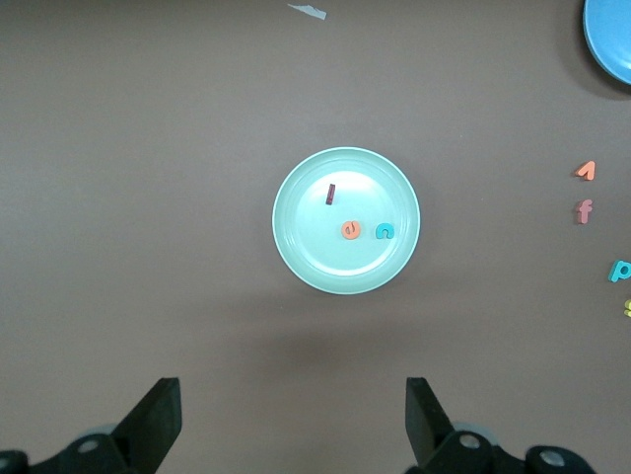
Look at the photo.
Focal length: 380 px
Between point (x=543, y=206) and point (x=432, y=410), the one closer to the camera is point (x=432, y=410).
The distance from point (x=273, y=123) to point (x=302, y=306) is 259 mm.
Taking depth into account, point (x=414, y=230) and point (x=398, y=259) are 44 mm apart.
The z-distance from the camera to point (x=273, y=123) is 526 mm.
From where the picture was taken, point (x=436, y=38) is about 512 mm away.
Point (x=398, y=259) is at a depth of 519 mm.
